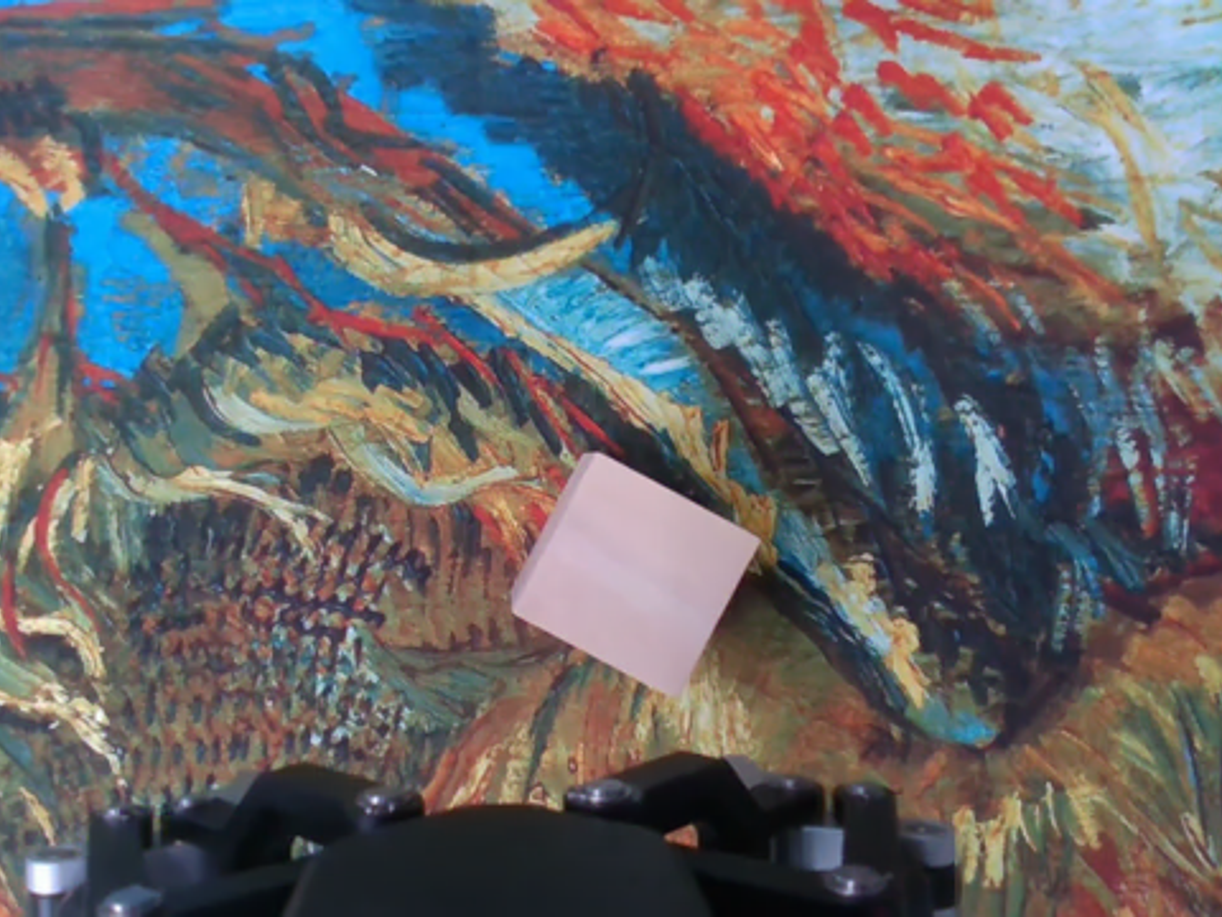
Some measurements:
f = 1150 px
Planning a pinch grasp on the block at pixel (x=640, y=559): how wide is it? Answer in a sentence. A gripper closing on the block at pixel (x=640, y=559) needs an opening of about 6.1 cm.
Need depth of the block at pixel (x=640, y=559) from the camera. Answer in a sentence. The block at pixel (x=640, y=559) has a depth from the camera of 36.1 cm.
